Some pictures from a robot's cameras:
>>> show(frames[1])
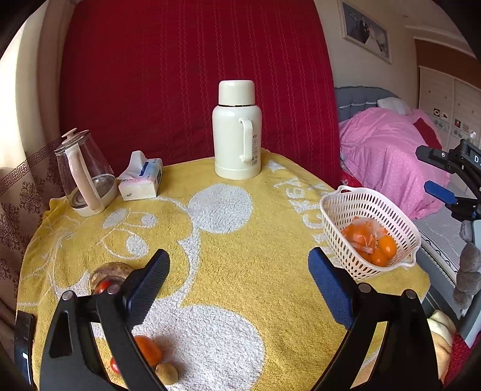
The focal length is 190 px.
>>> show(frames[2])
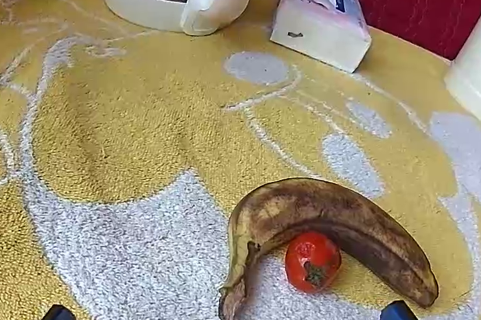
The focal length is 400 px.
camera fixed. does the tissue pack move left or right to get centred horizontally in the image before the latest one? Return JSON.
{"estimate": "right"}
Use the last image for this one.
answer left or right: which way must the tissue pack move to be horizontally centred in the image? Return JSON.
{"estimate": "left"}
